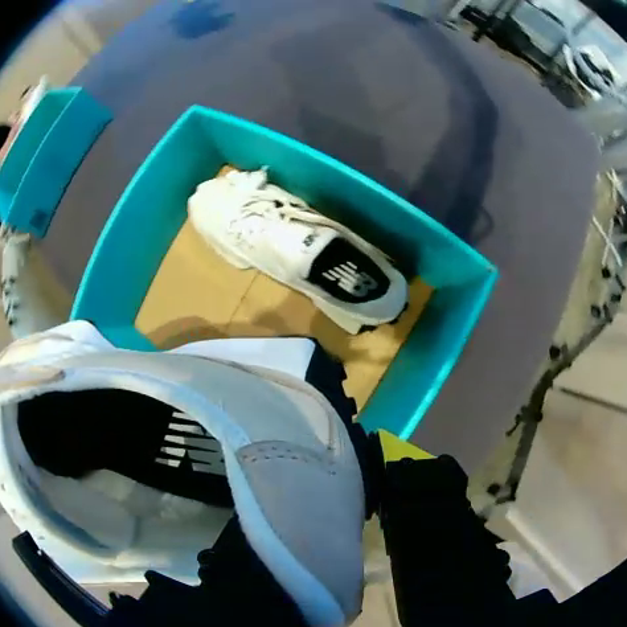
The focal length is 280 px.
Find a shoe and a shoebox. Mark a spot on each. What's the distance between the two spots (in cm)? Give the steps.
Shoe: at (261, 228), depth ≈ 25.4 cm
Shoebox: at (155, 290), depth ≈ 32.8 cm
Gap across the image ≈ 20.2 cm
Depth gap = 32.8 − 25.4 = 7.4 cm
Straight-line distance = √(gap across the image² + depth gap²) = √(20.2² + 7.4²) = 21.5 cm
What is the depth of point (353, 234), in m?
0.264
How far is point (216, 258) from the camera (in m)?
0.337
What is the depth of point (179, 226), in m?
0.325
